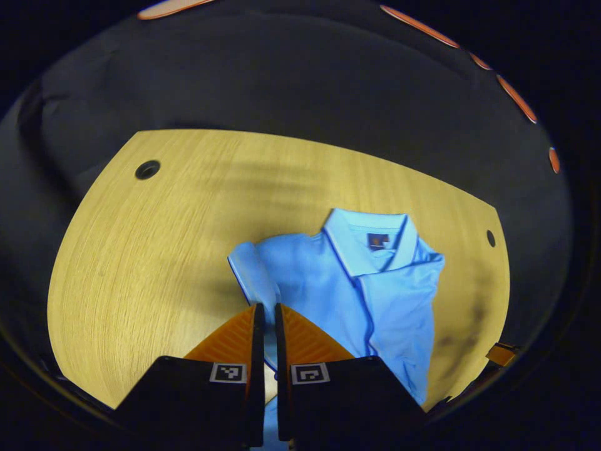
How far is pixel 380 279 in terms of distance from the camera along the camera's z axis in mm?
256

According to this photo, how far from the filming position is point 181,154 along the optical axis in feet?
1.050

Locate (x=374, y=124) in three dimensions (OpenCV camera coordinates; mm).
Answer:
(147, -213, 317)

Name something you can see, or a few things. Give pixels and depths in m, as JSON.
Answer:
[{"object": "placket", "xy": [369, 312], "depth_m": 0.235}, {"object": "wooden table", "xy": [144, 250], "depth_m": 0.227}, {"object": "blue shirt", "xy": [370, 288], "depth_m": 0.249}, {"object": "small dark label", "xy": [377, 240], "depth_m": 0.293}, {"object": "sleeve", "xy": [250, 279], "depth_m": 0.155}]

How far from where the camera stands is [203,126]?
0.342m

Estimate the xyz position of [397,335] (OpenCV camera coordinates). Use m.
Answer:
(0.146, 0.172, 0.220)

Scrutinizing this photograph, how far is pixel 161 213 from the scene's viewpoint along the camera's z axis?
260 mm

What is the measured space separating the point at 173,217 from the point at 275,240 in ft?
0.537

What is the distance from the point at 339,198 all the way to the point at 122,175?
1.411 ft

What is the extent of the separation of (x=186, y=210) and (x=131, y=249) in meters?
0.115

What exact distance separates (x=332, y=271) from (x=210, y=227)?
0.605 ft

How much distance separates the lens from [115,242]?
0.220m

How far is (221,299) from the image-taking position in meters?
0.217

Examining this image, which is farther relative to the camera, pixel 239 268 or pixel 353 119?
pixel 353 119

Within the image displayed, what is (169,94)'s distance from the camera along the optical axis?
243 mm

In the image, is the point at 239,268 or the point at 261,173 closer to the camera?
the point at 239,268

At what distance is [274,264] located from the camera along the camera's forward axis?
24.9cm

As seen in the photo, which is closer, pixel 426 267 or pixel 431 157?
pixel 426 267
